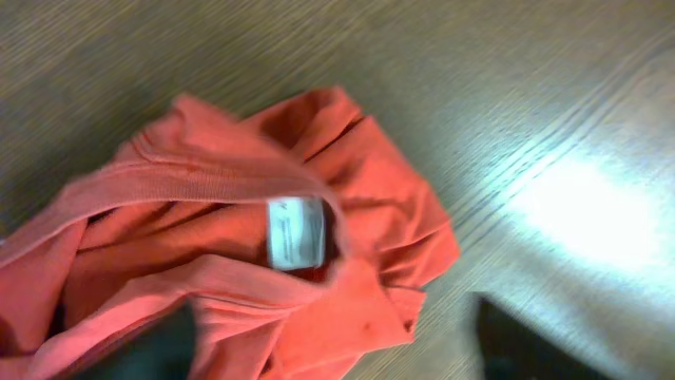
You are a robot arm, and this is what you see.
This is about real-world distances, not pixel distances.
measured distance point (81,51) to point (429,286): 28.0 cm.
point (429,286) to point (421,231) depth separation: 3.4 cm.
camera depth of point (317,27): 23.7 cm.
less depth (point (81,51) vs point (457,238)): Point (81,51).
estimated 3D distance, point (421,231) to point (317,27): 15.6 cm.
point (423,280) vs point (498,338) nearer camera: Point (498,338).
distance between point (457,238) and point (423,280): 4.7 cm.
